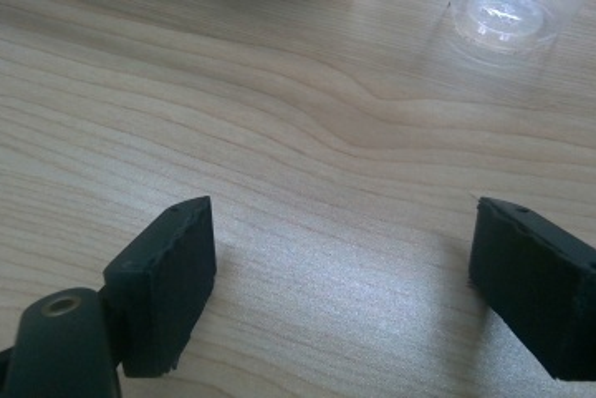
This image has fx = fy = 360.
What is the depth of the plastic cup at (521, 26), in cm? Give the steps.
Real span ~ 4.6 cm
Endpoints: (456, 26), (562, 26)
Apparent span = 562 - 456 = 106 px
Depth = focal length * real span / apparent span = 360 * 4.6 / 106 = 15.6 cm
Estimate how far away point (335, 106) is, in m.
0.14
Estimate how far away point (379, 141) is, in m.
0.13
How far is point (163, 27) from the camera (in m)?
0.16
